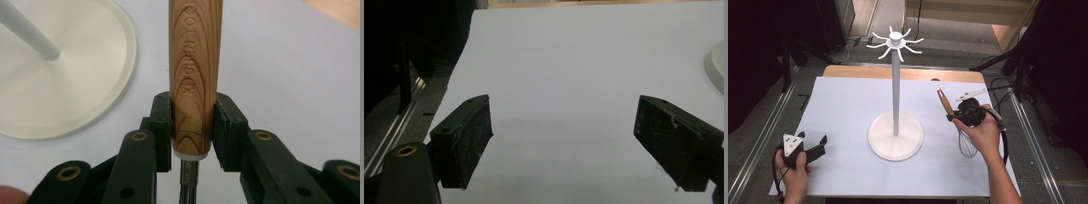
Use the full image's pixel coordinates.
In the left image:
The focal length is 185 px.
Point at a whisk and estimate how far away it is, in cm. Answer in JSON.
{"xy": [195, 76], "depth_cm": 8.5}
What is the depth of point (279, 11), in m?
0.26
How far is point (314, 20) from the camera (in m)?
0.26
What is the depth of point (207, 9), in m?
0.08
